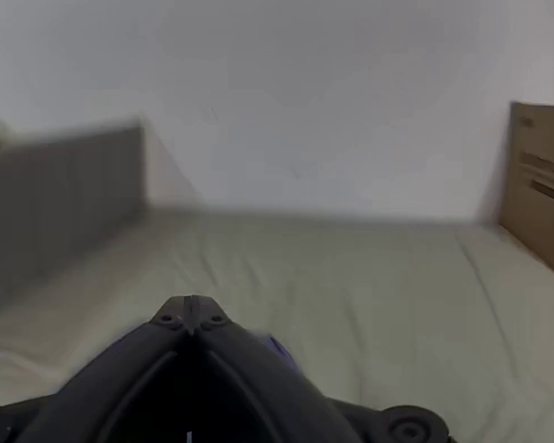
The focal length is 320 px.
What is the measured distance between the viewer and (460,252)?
986mm

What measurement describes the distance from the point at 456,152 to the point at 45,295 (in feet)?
4.685

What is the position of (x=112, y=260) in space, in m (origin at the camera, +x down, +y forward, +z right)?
(0.120, 0.791, -0.437)

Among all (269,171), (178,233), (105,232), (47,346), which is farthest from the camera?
(269,171)

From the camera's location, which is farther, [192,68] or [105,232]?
[192,68]

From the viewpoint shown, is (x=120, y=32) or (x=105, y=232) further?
(x=120, y=32)

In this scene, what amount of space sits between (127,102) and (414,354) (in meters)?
1.276

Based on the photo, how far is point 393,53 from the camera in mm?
1044

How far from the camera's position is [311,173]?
1.211 meters

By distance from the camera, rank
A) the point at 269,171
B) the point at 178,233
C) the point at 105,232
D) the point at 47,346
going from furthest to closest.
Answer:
the point at 269,171, the point at 178,233, the point at 105,232, the point at 47,346

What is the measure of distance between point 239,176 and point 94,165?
0.565 metres

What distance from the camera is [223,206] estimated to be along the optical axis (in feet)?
4.161

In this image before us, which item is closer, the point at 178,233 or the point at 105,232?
the point at 105,232

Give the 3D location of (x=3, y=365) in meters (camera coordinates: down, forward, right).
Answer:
(0.273, 0.368, -0.423)

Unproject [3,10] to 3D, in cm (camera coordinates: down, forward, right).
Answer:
(-108.0, 96.0, -138.4)

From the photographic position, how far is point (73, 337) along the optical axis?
0.493 m

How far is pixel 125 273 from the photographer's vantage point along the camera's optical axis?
0.741 m

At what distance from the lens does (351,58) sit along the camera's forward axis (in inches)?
41.61

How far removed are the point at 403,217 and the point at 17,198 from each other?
1.287m

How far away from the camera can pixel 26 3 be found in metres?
0.959

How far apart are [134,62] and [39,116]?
592 mm

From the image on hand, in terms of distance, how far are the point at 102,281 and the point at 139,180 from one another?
1.819 ft

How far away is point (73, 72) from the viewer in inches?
42.87
